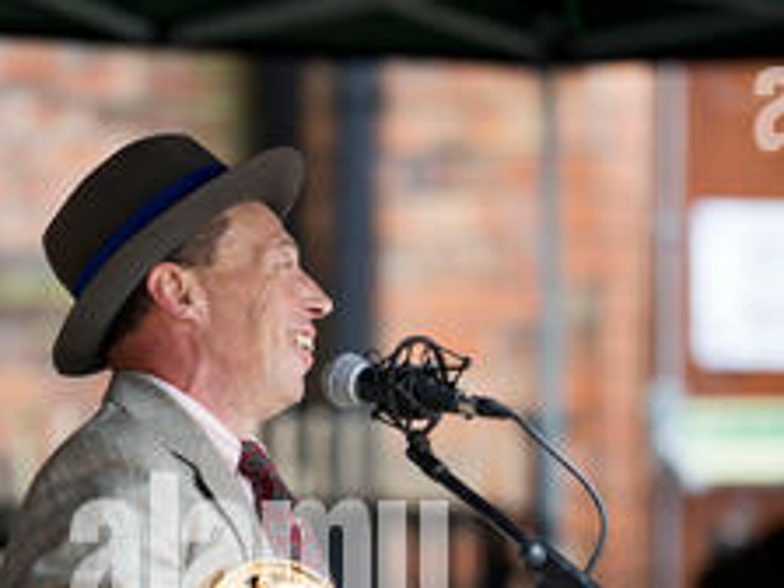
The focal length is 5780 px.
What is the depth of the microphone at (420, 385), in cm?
643.7
